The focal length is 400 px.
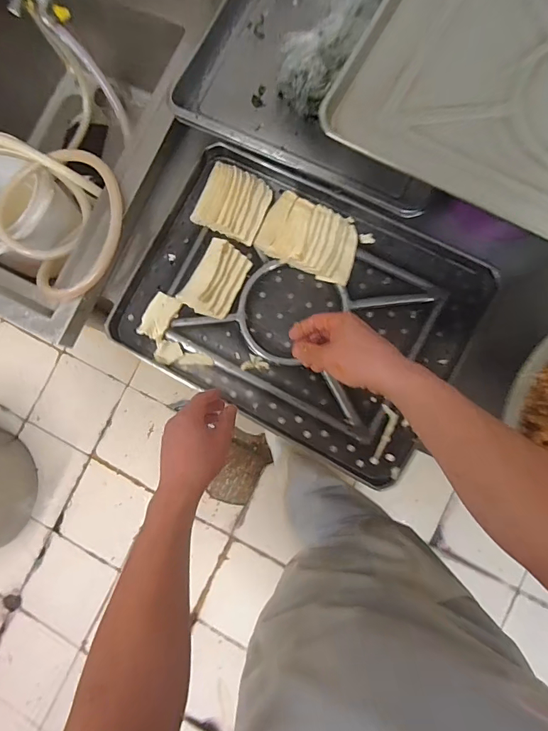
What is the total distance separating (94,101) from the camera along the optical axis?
1022 millimetres

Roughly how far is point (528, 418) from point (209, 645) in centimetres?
128.7

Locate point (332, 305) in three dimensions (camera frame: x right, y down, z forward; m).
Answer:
(0.102, -0.106, 0.726)

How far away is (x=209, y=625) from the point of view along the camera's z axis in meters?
1.350

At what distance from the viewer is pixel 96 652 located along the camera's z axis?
1.185 ft

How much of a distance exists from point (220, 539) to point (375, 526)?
2.867 feet

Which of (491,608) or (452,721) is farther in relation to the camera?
(491,608)

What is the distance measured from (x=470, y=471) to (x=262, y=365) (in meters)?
0.391

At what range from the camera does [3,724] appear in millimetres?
1329

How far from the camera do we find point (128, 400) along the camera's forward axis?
149.7cm

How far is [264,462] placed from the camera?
1.390m

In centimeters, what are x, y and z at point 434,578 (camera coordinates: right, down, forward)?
(21.7, 29.0, 55.2)

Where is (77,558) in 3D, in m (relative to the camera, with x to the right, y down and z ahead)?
(-0.707, 0.693, 1.410)

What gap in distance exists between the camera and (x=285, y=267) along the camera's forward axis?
2.419 ft

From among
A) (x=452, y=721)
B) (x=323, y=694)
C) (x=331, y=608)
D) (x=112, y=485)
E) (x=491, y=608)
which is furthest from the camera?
(x=112, y=485)

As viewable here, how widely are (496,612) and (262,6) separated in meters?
1.623

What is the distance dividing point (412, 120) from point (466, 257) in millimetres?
246

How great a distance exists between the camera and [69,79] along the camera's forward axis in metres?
1.045

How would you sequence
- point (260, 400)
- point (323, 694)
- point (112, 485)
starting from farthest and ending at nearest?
point (112, 485) → point (260, 400) → point (323, 694)

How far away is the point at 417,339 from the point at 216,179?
17.66 inches

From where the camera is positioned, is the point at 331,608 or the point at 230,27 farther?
the point at 230,27

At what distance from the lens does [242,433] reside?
1442 millimetres

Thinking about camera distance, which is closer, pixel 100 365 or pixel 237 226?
pixel 237 226
